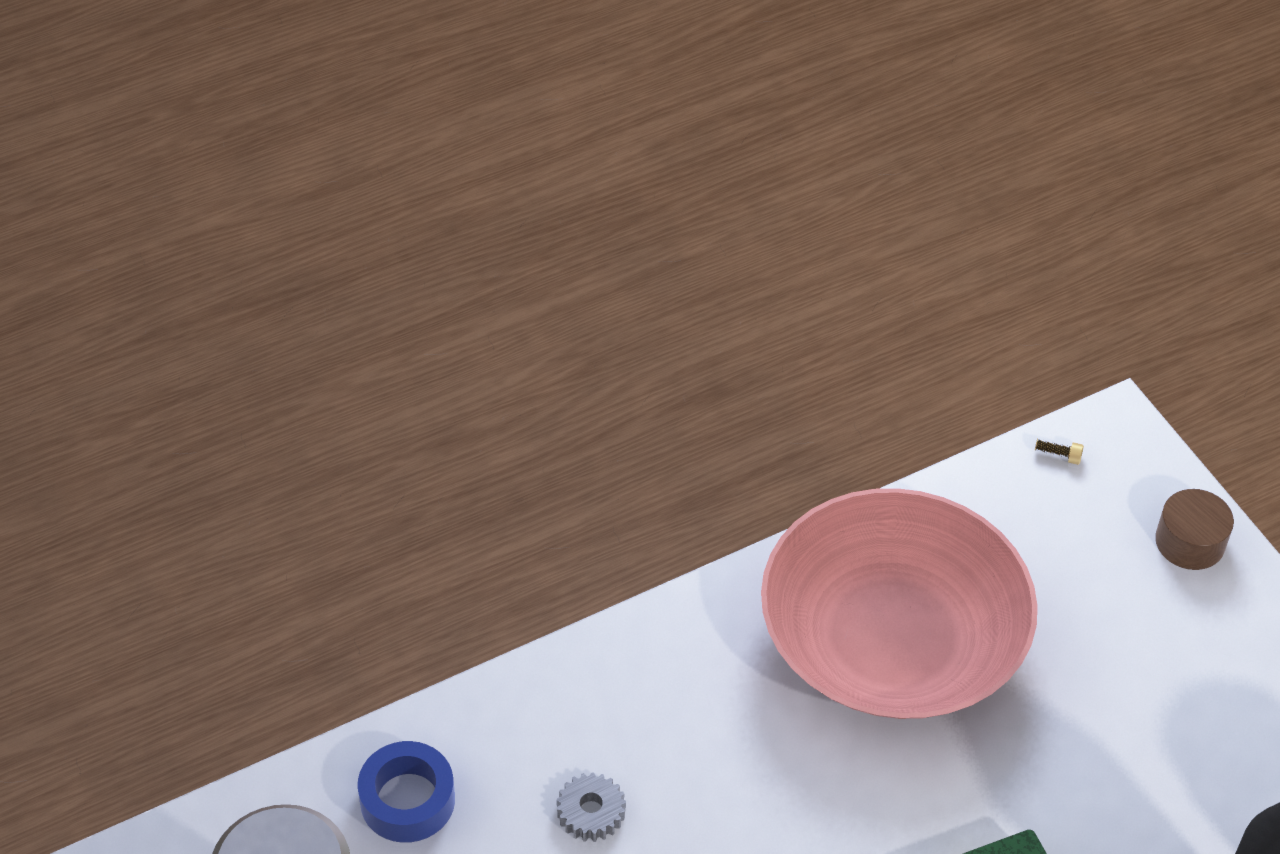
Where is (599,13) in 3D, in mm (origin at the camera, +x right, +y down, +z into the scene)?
(-42, -434, 2566)

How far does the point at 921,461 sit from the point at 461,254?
492mm

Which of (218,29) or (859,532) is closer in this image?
(859,532)

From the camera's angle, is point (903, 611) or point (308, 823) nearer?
point (308, 823)

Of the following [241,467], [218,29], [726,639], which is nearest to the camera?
[726,639]

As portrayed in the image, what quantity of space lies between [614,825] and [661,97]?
1.328 meters

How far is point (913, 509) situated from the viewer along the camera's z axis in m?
1.383

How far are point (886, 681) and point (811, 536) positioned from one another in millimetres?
93

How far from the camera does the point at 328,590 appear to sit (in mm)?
2112

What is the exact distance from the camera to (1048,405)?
7.378 ft

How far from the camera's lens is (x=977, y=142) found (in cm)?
245.6

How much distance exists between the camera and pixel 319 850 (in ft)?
3.746

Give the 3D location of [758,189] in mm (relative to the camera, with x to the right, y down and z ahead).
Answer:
(117, -234, 2412)

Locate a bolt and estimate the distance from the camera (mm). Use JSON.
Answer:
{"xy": [1062, 450], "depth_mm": 1436}

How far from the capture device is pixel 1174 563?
1.396 meters

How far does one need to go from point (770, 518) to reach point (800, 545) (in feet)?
2.617

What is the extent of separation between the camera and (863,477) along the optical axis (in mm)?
2195

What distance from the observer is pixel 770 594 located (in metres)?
1.342
